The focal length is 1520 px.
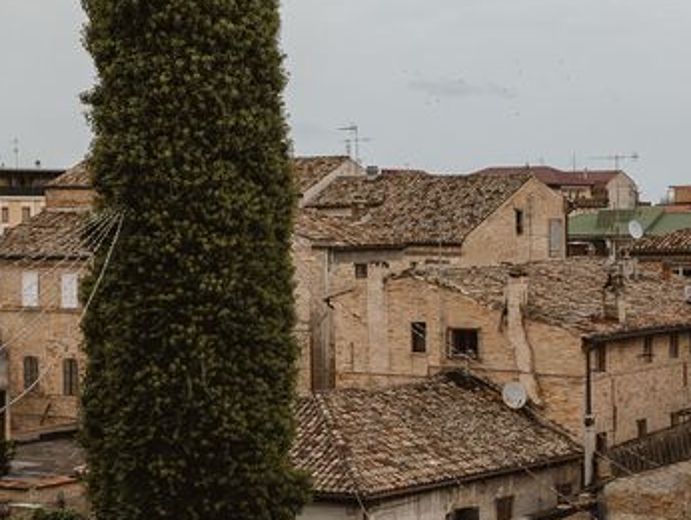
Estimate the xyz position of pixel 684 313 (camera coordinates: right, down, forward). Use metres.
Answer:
(8.94, 1.40, 40.34)

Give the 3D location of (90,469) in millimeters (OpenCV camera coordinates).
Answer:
(-3178, 2604, 18843)

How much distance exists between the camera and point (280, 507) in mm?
18181

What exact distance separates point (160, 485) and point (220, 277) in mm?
2551

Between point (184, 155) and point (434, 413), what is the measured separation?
617 inches

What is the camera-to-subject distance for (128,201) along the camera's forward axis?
17855mm

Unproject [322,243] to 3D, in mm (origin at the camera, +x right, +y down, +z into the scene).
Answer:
(-677, -498, 44755)

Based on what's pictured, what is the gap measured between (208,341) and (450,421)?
1509cm

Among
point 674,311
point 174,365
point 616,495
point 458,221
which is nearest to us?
point 174,365

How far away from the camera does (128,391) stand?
1783 cm

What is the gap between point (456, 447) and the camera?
30.3 metres

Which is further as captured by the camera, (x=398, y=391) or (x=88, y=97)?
(x=398, y=391)

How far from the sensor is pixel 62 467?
123ft

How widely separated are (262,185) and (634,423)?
20.8 m

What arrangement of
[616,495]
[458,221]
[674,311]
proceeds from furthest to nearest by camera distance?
1. [458,221]
2. [674,311]
3. [616,495]

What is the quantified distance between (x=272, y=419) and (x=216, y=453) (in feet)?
2.66

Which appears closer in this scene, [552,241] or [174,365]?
[174,365]

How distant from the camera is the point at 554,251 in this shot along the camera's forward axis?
53779 mm

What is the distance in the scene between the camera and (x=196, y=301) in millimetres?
17585

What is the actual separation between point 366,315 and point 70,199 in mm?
26554

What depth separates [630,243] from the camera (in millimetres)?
61860

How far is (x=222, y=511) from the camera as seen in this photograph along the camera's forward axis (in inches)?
701

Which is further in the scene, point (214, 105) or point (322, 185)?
point (322, 185)
